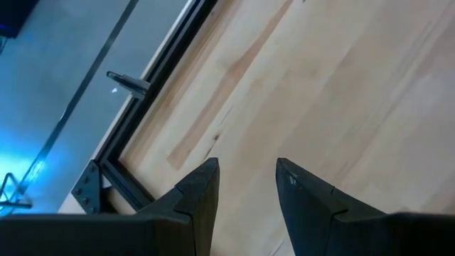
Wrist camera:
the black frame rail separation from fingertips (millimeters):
284
